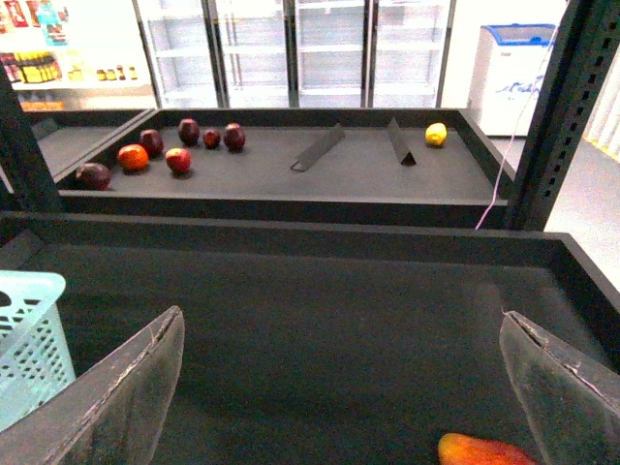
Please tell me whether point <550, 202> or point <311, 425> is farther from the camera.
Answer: point <550, 202>
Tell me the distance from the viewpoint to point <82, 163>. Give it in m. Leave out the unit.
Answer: 1.11
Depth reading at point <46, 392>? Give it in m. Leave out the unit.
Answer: 0.46
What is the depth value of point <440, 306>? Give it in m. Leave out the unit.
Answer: 0.69
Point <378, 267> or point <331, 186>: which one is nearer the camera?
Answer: point <378, 267>
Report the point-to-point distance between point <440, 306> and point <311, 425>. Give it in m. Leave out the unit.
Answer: 0.32
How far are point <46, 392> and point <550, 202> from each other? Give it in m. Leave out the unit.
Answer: 0.89
